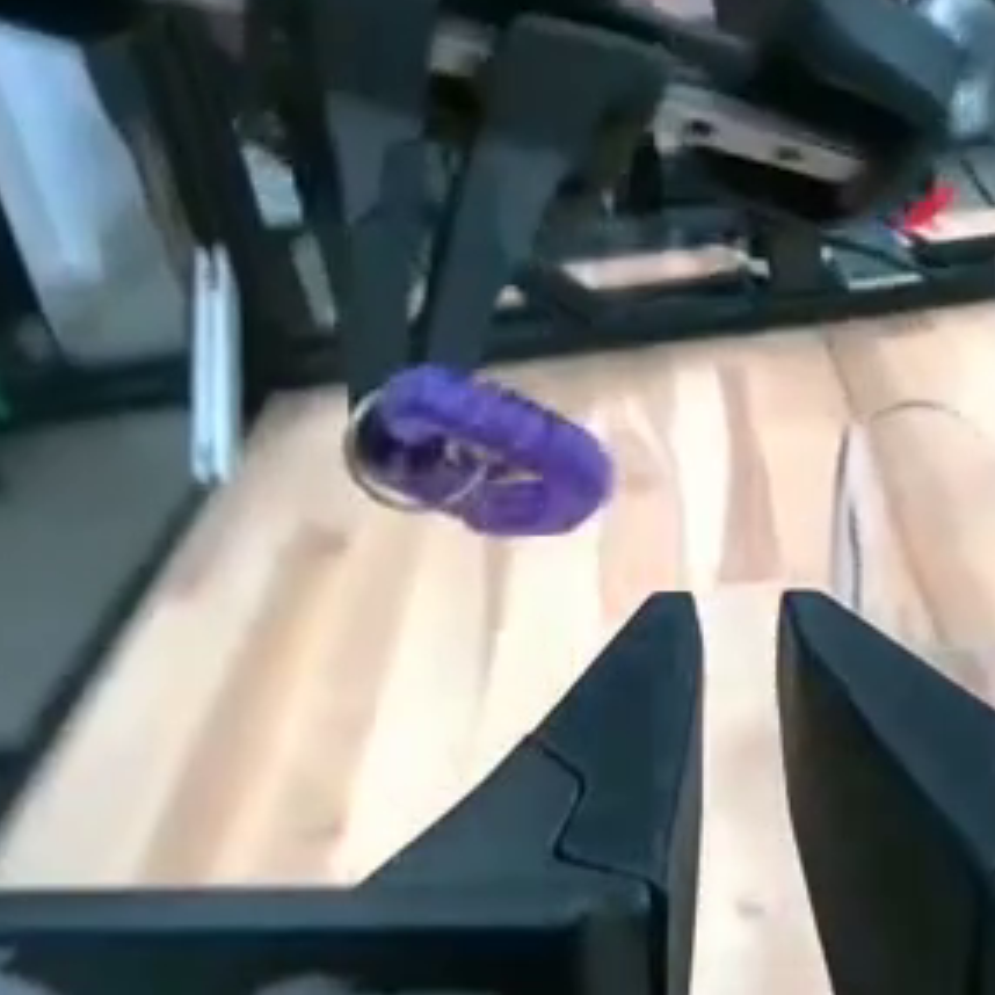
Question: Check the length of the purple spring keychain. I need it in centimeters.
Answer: 4.2 cm.

